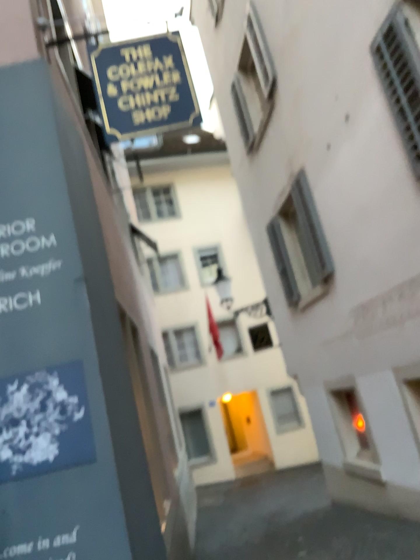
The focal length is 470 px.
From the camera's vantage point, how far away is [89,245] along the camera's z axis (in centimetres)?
294

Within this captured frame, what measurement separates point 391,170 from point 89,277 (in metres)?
3.18

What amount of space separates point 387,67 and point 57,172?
10.0 ft

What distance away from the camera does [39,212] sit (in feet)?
8.95

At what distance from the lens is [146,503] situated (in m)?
2.85

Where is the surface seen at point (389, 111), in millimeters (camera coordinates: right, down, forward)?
(1639, -1475, 4305)

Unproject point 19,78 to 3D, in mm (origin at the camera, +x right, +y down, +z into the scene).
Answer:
(-1189, -1227, 2979)

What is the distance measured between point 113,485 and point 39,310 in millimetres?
979

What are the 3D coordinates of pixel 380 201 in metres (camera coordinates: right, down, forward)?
(1.73, -0.73, 4.78)

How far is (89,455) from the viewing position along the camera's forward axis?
2.34m

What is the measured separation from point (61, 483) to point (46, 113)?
6.90ft

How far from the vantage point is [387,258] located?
16.0 ft

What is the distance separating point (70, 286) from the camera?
102 inches

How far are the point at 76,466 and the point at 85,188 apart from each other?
1.87 m

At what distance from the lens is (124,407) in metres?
2.84

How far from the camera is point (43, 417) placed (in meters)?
2.38

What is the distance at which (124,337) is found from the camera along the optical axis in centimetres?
462
